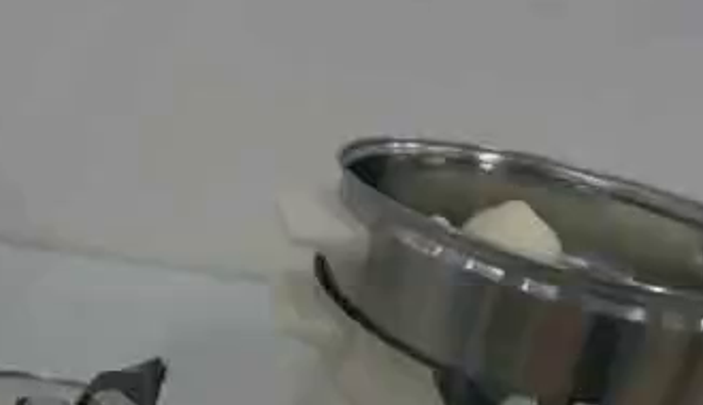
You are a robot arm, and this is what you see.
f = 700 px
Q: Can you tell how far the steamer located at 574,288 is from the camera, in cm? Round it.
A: 33 centimetres.
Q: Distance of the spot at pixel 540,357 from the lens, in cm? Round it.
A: 34 centimetres.
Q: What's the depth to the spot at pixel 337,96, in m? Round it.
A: 0.73 metres.
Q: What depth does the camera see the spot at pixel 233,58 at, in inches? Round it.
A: 28 inches.
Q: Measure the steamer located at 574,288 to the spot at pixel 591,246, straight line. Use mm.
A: 250 millimetres.
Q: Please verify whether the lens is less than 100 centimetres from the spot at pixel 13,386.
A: Yes.
